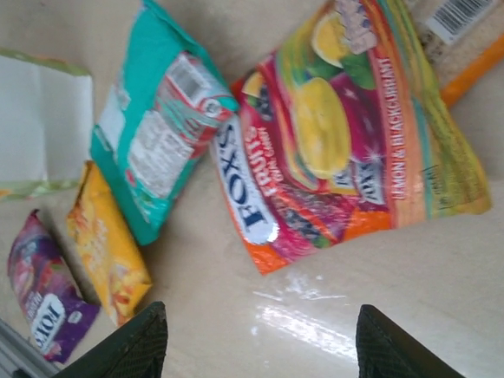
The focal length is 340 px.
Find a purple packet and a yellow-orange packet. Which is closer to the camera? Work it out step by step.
Purple packet: at (60, 318), depth: about 38.6 cm
Yellow-orange packet: at (107, 247), depth: about 30.7 cm
Depths: 30.7 < 38.6
Closer: yellow-orange packet
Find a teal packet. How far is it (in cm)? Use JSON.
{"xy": [170, 100], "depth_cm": 23.9}
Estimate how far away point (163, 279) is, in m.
0.32
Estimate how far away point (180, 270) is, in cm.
30.5
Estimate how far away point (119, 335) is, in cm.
7.2
